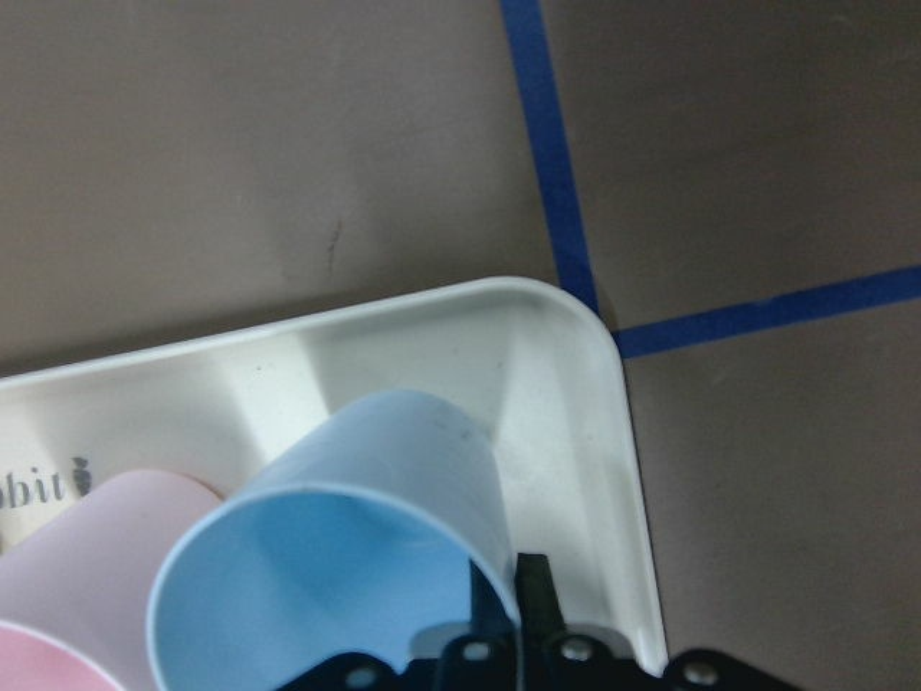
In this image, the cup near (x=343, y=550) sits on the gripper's left.
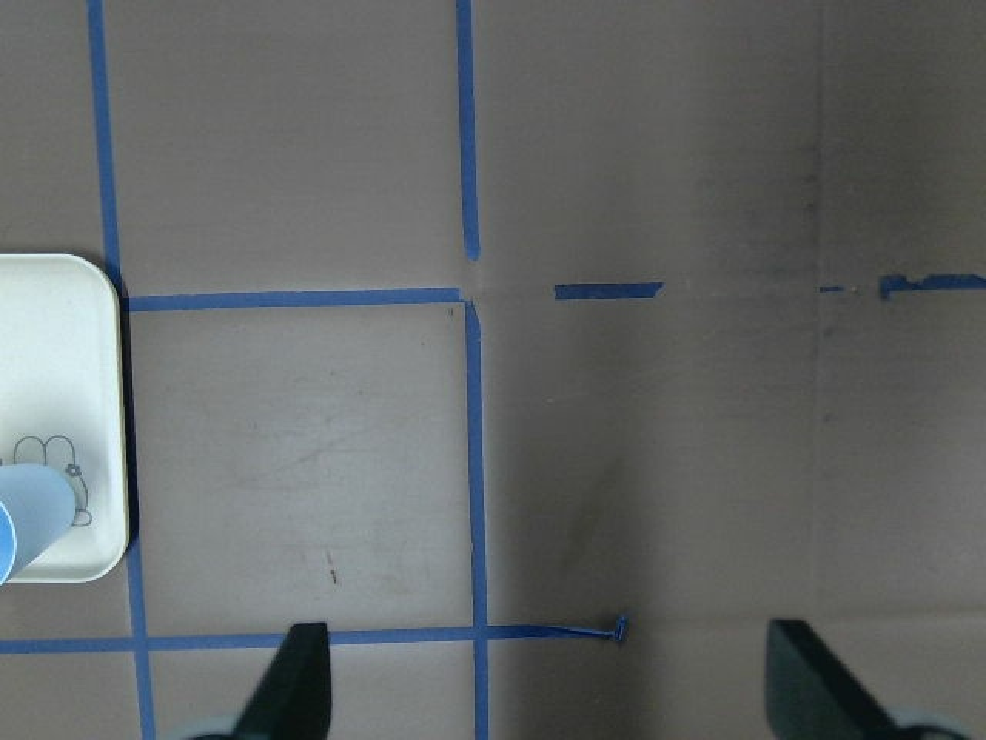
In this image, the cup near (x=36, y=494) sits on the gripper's left.
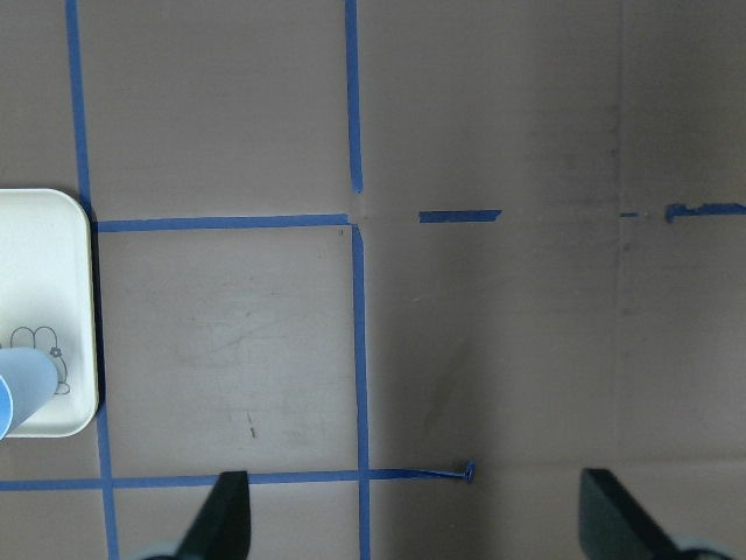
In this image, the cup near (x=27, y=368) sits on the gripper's left.
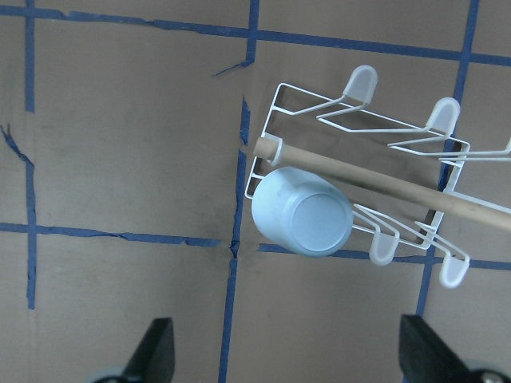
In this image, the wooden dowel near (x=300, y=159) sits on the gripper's right.
